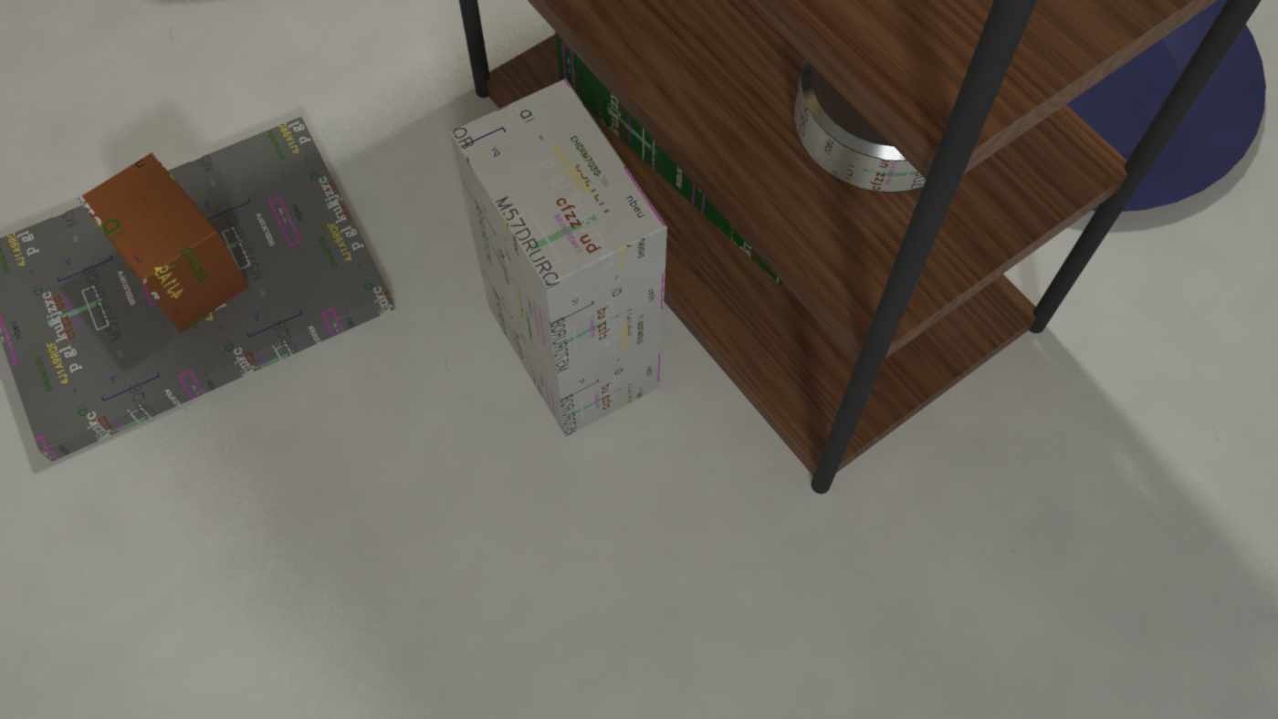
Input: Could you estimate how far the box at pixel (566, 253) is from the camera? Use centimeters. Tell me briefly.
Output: Roughly 56.4 cm.
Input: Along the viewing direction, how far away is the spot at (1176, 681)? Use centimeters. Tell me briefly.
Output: It's roughly 66.2 cm from the lens.
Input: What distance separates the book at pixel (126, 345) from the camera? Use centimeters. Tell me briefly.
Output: Close to 72.5 cm.
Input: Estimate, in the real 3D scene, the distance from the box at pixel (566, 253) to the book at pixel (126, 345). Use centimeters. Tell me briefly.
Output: Straight line: 31.1 cm.
